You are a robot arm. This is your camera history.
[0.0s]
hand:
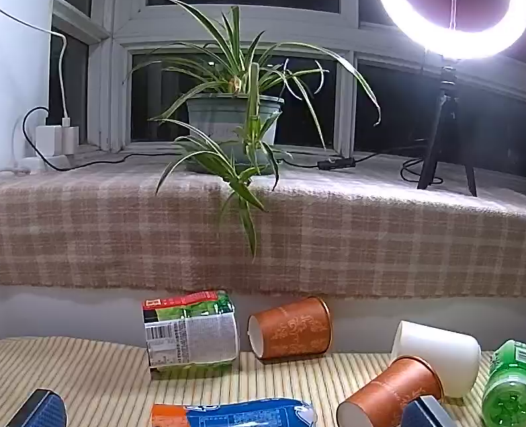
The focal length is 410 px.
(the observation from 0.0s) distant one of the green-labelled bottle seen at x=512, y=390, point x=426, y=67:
point x=426, y=67
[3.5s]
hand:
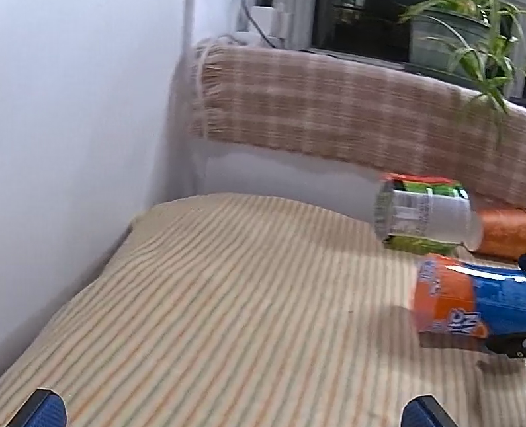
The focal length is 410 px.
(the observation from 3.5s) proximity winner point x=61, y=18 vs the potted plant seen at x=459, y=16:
point x=61, y=18
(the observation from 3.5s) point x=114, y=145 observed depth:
0.417 m
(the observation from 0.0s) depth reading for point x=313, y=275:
0.491 m
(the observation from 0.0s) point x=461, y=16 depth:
0.536 m
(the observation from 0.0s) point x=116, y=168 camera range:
0.648 m
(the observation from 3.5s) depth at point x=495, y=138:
0.459 m
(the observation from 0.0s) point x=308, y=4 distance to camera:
1.133 m
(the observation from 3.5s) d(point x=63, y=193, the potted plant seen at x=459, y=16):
0.573 m
